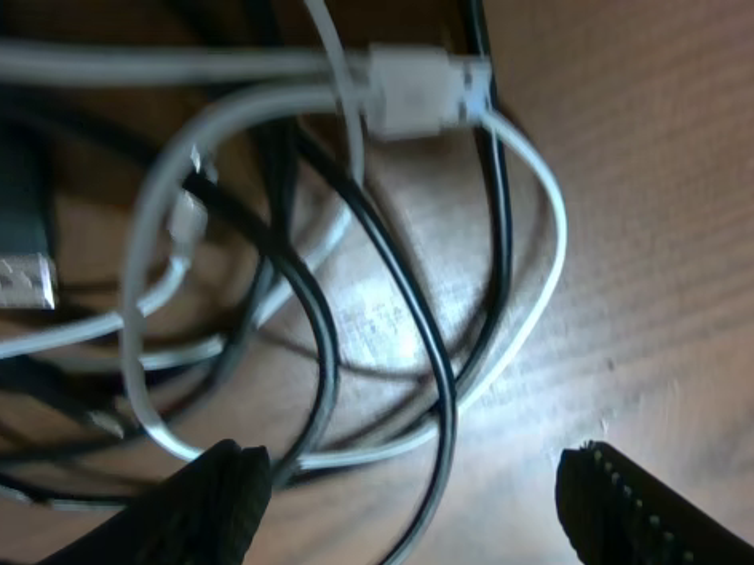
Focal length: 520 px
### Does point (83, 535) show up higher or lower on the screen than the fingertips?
Lower

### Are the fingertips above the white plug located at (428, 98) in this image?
No

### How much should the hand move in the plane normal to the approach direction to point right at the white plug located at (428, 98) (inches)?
Right 0.1 inches / up 2.4 inches

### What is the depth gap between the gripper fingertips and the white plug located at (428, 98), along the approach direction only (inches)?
1.5 inches

